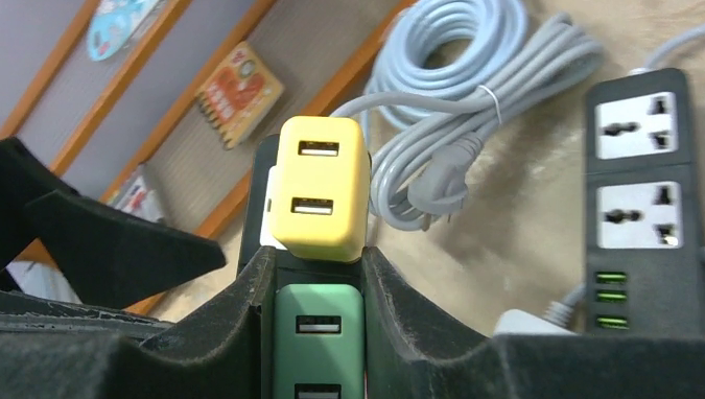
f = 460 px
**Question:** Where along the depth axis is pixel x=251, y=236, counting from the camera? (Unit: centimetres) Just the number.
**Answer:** 18.8

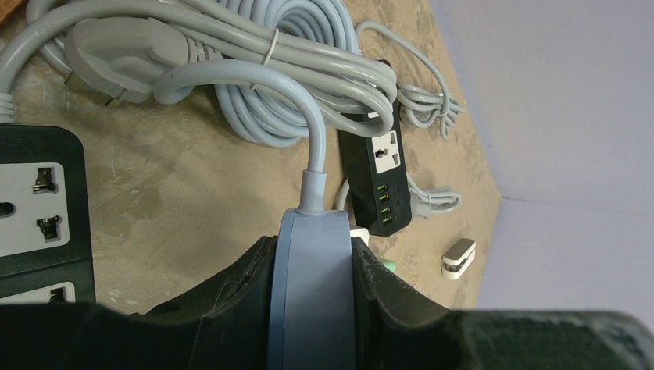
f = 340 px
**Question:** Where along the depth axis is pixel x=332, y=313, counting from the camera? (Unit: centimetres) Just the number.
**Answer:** 10.5

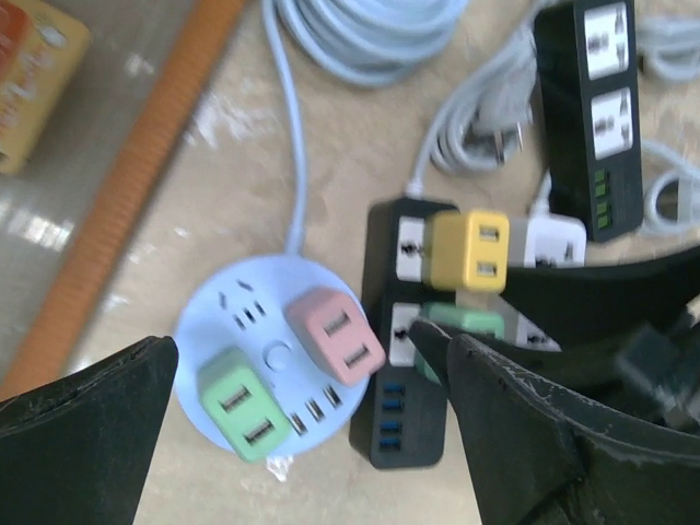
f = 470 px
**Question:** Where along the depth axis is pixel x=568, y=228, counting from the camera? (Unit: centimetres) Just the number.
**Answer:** 31.0

